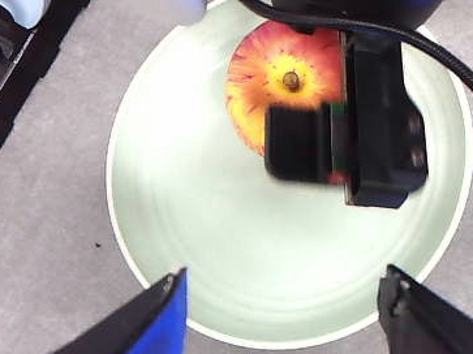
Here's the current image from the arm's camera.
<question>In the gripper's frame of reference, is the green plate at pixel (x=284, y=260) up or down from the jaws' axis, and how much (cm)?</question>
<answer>down 8.8 centimetres</answer>
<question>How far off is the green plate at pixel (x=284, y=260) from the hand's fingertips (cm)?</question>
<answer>18.9 centimetres</answer>
